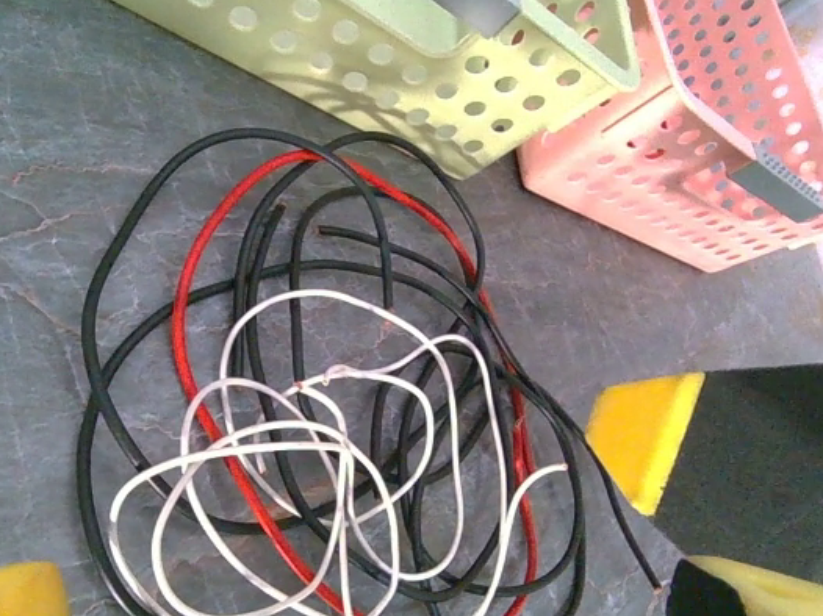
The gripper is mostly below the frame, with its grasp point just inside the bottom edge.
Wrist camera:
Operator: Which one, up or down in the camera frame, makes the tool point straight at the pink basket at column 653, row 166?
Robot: Up.
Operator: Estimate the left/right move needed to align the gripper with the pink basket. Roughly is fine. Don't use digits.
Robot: Five inches to the right.
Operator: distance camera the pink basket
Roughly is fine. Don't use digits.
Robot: Eleven inches.
